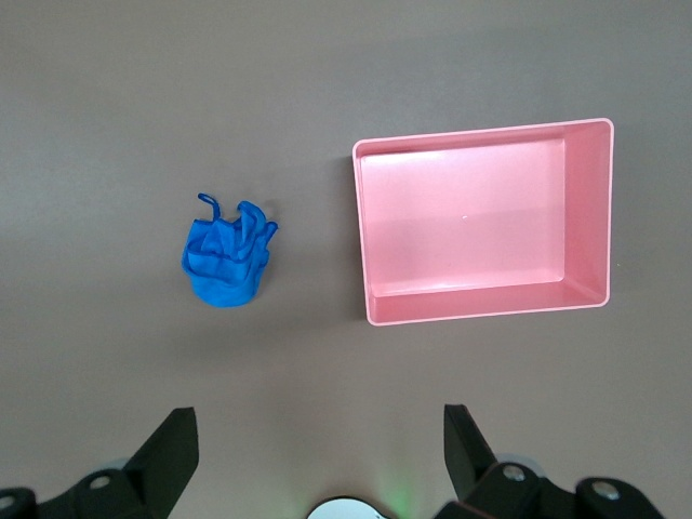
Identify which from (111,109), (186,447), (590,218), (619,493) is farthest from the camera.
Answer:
(111,109)

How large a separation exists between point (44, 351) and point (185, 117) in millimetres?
448

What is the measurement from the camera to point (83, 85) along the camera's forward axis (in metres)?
0.59

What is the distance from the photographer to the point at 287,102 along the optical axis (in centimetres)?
59.5

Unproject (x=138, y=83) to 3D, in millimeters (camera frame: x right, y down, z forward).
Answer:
(-299, -253, 592)

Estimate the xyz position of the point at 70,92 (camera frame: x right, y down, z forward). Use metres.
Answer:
(-0.400, -0.243, 0.596)

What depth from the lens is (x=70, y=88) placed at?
0.59m

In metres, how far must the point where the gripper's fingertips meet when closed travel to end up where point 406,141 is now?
0.43

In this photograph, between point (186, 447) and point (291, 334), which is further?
point (291, 334)

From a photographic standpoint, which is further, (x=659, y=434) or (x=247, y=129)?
(x=659, y=434)

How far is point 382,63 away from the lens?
0.58 metres

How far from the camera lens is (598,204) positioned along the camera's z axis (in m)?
0.54

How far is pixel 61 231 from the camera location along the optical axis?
63.7 cm

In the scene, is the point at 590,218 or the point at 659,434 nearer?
the point at 590,218

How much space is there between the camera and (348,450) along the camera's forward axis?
70.4 cm

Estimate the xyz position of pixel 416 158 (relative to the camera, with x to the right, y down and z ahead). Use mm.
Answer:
(99, -149, 608)

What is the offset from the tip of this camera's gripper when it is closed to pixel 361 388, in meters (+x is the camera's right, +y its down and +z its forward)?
(0.032, 0.148, 0.517)

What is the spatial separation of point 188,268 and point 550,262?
545mm

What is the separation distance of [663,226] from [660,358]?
0.700 ft

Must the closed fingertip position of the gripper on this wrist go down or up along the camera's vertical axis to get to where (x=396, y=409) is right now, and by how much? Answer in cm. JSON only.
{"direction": "down", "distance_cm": 18.4}

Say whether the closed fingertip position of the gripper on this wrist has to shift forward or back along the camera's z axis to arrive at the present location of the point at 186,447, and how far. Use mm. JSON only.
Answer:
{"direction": "back", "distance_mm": 24}

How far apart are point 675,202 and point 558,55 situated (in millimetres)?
279

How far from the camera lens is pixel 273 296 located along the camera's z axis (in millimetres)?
655

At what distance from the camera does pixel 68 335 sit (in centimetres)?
67.1

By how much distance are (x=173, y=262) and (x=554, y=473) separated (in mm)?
720

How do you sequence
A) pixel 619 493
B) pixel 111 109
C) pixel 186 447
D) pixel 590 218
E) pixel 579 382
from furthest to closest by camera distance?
1. pixel 579 382
2. pixel 111 109
3. pixel 590 218
4. pixel 186 447
5. pixel 619 493

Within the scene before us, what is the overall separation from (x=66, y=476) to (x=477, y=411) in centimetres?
71.6
